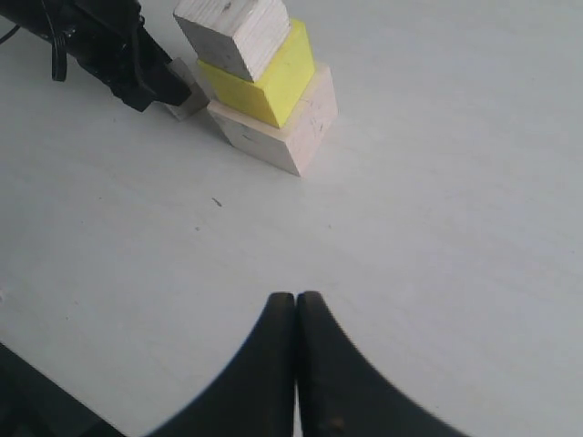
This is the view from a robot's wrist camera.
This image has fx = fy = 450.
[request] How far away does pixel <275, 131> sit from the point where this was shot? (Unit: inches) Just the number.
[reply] 14.5
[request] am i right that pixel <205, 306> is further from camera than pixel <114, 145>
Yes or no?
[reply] no
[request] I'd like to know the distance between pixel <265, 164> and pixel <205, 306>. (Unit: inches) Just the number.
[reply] 5.8
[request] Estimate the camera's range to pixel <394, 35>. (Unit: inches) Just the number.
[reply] 18.4
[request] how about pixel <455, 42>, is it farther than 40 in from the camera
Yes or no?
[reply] no
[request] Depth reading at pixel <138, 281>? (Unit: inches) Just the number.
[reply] 17.1
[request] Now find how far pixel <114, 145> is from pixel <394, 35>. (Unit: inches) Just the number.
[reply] 12.6
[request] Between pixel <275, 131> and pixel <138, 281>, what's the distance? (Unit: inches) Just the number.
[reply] 7.9
